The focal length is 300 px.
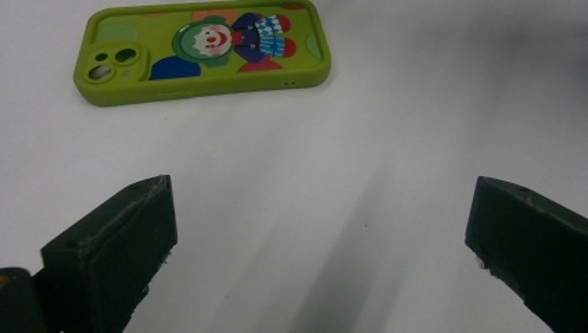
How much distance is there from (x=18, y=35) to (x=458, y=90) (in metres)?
0.292

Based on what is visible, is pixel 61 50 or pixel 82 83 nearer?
pixel 82 83

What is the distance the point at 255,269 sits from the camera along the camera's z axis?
13.7cm

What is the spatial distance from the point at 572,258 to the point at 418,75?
161 mm

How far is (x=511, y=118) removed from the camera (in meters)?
0.186

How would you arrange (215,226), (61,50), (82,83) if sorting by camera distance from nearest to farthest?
(215,226), (82,83), (61,50)

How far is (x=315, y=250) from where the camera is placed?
0.142m

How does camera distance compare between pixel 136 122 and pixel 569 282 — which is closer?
pixel 569 282

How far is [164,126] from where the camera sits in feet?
0.559

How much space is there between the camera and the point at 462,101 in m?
0.191

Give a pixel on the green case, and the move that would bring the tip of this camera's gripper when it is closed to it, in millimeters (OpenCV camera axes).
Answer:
(201, 47), offset (-67, -81, 73)

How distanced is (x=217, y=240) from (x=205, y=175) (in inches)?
1.39

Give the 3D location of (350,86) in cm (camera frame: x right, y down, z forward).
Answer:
(3.6, -5.1, 19.1)

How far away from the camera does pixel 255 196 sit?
15.3 centimetres

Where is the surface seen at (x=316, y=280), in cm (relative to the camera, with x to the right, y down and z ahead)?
(1.0, 5.2, 13.6)

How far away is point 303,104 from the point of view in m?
0.183

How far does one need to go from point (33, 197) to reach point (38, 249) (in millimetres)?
28

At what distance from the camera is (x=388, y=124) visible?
17.9cm
